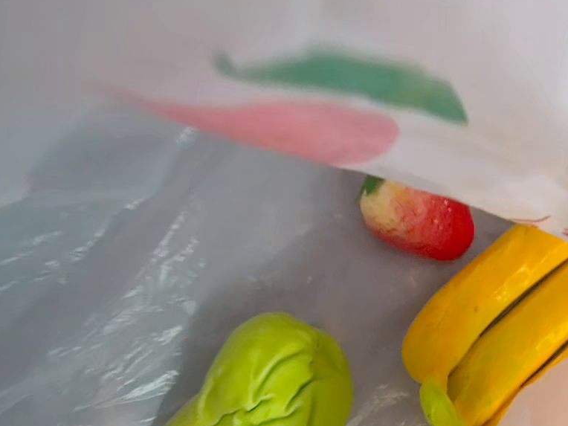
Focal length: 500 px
(1) Compute the depth of the spot at pixel (204, 357) in camera coordinates.
Solution: 0.285 m
(2) I'd like to know the distance between the spot at pixel (204, 357) and the spot at pixel (500, 250).
Solution: 0.175 m
(3) Determine the distance from the spot at pixel (324, 424) to the spot at pixel (221, 173).
Solution: 0.151 m
